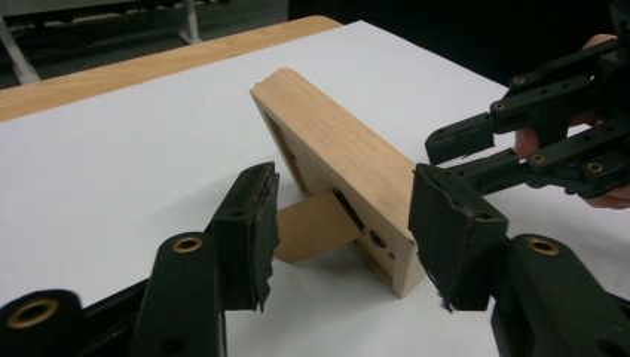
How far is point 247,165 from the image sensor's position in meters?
0.295

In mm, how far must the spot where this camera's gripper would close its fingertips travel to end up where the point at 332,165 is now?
37

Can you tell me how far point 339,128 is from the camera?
6.19 inches

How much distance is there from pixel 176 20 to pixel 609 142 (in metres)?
2.209

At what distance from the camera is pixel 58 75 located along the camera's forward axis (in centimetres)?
137.7

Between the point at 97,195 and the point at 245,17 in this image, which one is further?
the point at 245,17

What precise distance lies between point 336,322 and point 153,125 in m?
0.251

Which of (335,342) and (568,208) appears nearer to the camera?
(335,342)

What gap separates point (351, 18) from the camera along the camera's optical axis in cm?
92.8

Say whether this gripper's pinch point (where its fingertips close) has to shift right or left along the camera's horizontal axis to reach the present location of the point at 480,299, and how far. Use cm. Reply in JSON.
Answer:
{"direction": "right", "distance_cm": 2.9}

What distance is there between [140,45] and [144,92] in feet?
5.214

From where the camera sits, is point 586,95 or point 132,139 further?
point 132,139

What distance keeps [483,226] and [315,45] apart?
18.81 inches

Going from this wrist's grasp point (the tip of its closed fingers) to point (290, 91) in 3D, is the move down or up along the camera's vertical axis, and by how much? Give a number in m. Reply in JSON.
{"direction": "up", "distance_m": 0.049}

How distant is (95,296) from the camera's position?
19.9 cm

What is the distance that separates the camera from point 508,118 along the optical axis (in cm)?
20.0

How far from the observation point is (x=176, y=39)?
5.734 feet

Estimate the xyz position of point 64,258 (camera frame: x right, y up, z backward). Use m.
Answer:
(-0.168, -0.053, -0.214)

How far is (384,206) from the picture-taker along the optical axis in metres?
0.134

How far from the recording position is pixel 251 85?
1.280 ft

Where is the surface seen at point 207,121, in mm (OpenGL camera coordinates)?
(-111, 60, -333)

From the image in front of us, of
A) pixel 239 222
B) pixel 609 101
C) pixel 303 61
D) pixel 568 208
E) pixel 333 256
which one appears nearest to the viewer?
pixel 239 222

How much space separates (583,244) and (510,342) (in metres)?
0.292

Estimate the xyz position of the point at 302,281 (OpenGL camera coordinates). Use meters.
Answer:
(-0.009, -0.071, -0.224)

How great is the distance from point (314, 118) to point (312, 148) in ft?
0.060

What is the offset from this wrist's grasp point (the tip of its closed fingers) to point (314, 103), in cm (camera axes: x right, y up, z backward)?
(-1.0, 4.1, -5.6)

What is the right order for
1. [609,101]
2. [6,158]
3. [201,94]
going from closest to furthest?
1. [609,101]
2. [6,158]
3. [201,94]
